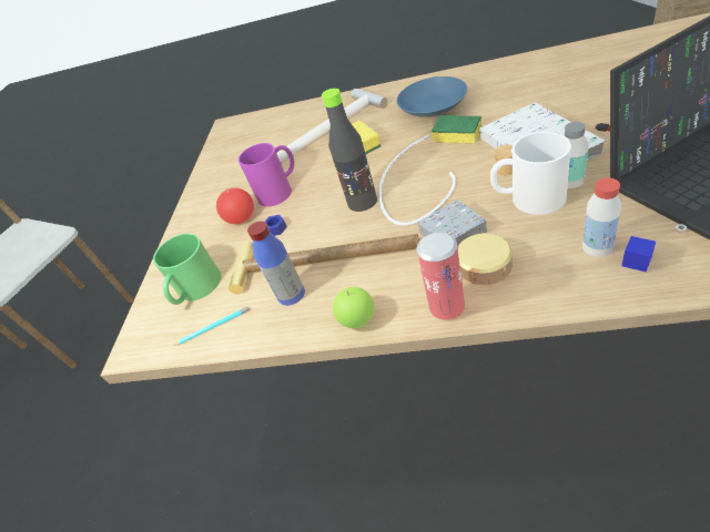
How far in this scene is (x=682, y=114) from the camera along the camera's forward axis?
0.803 metres

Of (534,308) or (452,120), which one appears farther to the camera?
(452,120)

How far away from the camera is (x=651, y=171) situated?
80.8 cm

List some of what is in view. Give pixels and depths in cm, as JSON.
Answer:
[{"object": "block", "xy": [638, 254], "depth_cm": 67.7}, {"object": "mug", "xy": [537, 178], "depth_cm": 76.9}, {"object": "bottle", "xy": [602, 218], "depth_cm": 67.7}]

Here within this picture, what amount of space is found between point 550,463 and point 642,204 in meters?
0.931

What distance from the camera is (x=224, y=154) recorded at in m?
1.224

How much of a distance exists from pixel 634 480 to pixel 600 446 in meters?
0.114

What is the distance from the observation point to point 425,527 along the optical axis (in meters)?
1.376

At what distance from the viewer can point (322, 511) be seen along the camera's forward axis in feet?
4.831

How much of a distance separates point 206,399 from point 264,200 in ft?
3.706

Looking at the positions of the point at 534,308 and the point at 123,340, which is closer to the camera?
the point at 534,308

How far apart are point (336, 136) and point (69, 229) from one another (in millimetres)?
1700

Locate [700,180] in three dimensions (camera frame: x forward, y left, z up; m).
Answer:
(0.768, -0.544, 0.135)

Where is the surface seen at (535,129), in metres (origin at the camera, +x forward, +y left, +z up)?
(0.946, -0.350, 0.266)

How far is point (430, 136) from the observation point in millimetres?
1057

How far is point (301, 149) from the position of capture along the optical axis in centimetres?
113.9

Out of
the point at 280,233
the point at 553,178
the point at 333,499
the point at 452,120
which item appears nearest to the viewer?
the point at 553,178

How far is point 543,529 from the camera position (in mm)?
1304
